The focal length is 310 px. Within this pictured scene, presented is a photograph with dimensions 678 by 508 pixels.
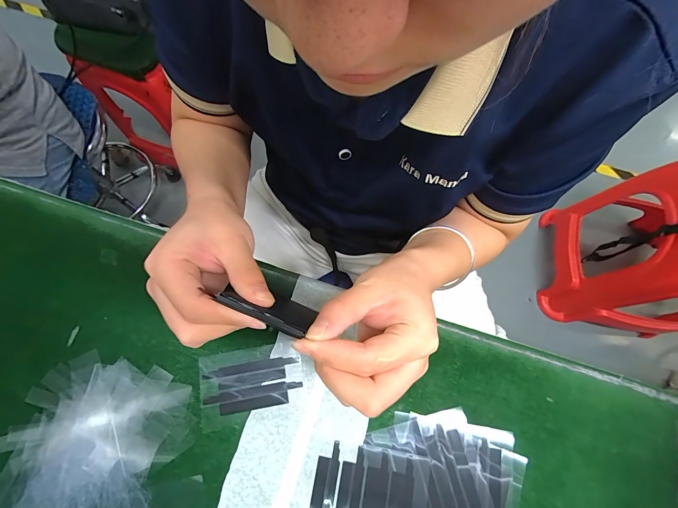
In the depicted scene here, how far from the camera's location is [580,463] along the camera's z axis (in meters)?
0.236

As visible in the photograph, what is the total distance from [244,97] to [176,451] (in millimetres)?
292

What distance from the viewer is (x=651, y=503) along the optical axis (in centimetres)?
23.3

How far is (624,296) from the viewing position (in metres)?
0.807

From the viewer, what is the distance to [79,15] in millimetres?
664

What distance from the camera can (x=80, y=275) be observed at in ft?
0.880

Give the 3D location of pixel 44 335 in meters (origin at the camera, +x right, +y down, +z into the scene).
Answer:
(-0.248, 0.069, 0.258)

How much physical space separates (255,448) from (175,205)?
1063 mm

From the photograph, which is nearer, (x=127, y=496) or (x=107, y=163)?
(x=127, y=496)

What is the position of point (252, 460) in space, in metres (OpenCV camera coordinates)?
(-0.066, 0.158, 0.235)

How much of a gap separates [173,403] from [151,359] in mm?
40

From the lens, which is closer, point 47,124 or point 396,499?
point 396,499

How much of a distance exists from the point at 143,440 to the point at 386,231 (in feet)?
0.992

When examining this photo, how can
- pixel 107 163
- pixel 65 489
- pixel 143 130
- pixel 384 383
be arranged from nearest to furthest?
pixel 384 383 → pixel 65 489 → pixel 107 163 → pixel 143 130

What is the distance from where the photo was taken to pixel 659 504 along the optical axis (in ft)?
0.764

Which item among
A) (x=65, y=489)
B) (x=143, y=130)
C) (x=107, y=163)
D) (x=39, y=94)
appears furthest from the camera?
(x=143, y=130)

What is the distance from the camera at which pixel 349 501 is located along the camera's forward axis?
22.9 cm

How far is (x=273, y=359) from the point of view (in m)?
0.255

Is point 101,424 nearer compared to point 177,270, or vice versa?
point 177,270

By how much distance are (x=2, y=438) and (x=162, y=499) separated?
0.131 metres

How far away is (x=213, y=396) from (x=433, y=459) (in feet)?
0.589

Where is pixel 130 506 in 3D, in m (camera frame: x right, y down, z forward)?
(-0.152, 0.184, 0.224)

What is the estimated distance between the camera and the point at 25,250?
27.3 centimetres
